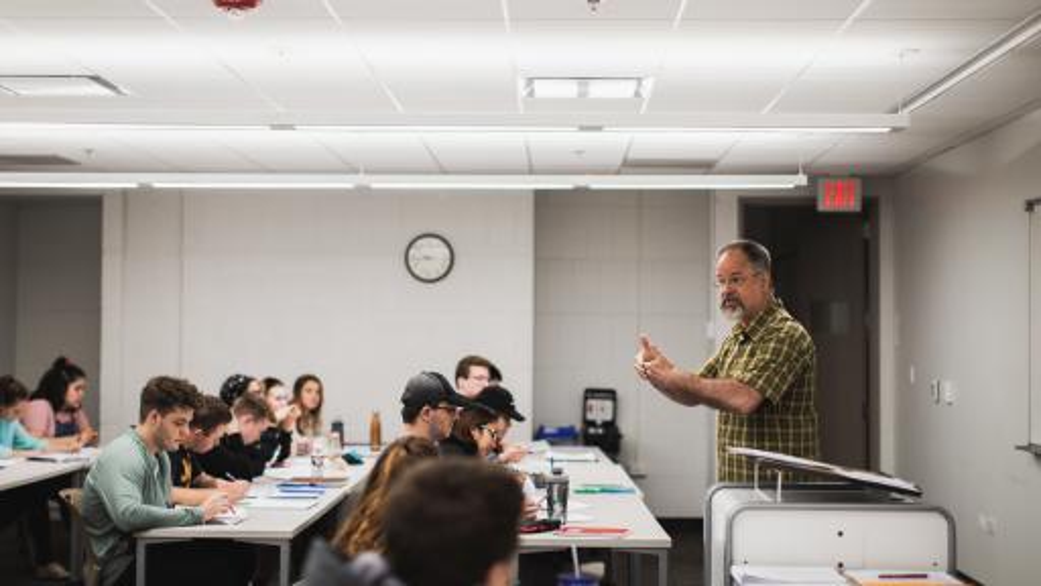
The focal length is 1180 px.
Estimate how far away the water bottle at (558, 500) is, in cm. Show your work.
Edges: (558, 467), (556, 520)
Physical span ≈ 19.8 cm
Span in the image = sqrt((558 - 556)^2 + (520 - 467)^2) = 53 px
Distance = focal length * physical span / span in the image = 1180 * 19.8 / 53 = 440.8 cm
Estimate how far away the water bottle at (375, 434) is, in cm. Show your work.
Edges: (375, 411), (375, 452)
Physical span ≈ 26.2 cm
Span in the image = 452 - 411 = 41 px
Distance = focal length * physical span / span in the image = 1180 * 26.2 / 41 = 754.0 cm
